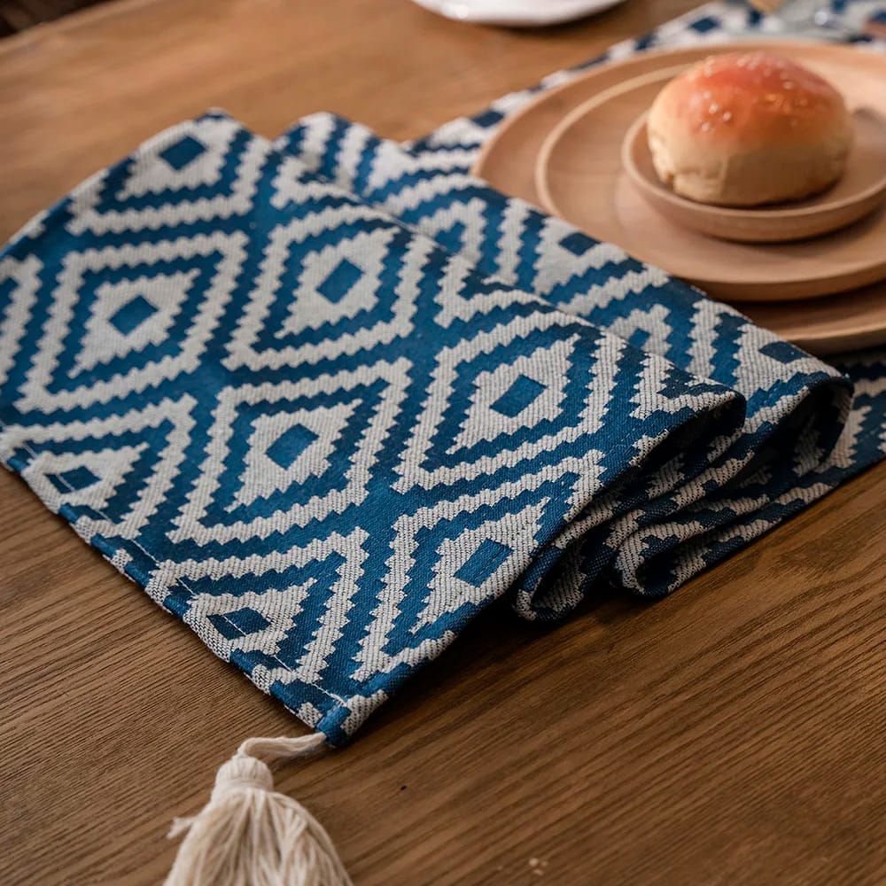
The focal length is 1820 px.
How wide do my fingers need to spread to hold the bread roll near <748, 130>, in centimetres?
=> My estimate is 9.0 cm.
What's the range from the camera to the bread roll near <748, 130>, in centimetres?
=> It's 79.0 cm away.
